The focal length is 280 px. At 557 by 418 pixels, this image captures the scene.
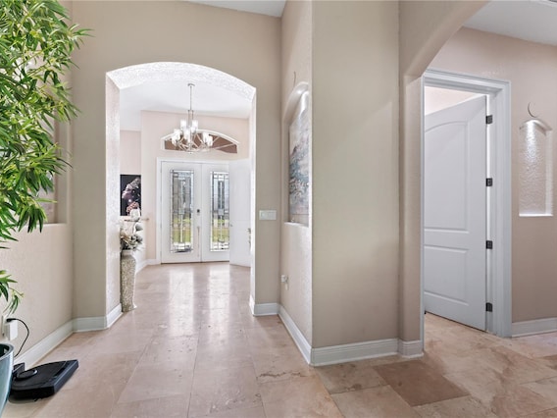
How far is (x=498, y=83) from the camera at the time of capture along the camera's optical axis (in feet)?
9.15

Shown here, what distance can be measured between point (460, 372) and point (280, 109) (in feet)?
10.0

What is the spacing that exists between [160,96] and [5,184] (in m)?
4.73

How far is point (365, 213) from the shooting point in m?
2.32

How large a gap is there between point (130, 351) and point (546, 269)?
4.12m

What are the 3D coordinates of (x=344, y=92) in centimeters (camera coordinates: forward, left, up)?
(228, -55, 95)

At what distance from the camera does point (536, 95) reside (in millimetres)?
2877

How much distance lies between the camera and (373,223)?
2.33 metres

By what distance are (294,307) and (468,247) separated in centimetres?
197

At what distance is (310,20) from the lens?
2252 millimetres

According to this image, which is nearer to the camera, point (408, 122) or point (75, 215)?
point (408, 122)

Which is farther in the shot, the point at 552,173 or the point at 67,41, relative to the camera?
the point at 552,173

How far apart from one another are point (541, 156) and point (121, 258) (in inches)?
190

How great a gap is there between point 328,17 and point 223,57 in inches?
57.9

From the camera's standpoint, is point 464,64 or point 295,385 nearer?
point 295,385

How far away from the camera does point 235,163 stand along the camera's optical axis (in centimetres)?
637

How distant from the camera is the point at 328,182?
2.25 metres

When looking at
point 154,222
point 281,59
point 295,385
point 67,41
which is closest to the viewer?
point 67,41

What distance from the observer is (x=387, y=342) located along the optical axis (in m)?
2.35

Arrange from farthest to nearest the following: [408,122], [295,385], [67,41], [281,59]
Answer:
1. [281,59]
2. [408,122]
3. [295,385]
4. [67,41]

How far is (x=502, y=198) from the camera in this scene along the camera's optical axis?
274 centimetres

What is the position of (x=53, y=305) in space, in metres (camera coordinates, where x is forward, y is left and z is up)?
(2.58, 2.03, -0.87)

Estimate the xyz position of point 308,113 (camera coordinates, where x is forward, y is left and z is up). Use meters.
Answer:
(2.37, -0.26, 0.81)
